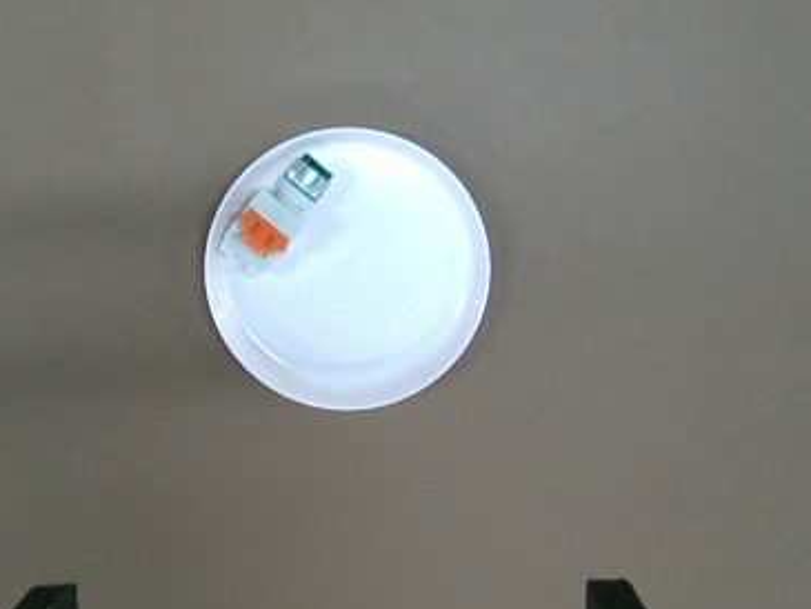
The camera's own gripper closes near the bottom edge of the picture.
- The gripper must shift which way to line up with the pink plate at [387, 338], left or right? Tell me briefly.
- Hmm, right.
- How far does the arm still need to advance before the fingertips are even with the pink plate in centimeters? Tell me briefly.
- The pink plate: 41.5 cm.
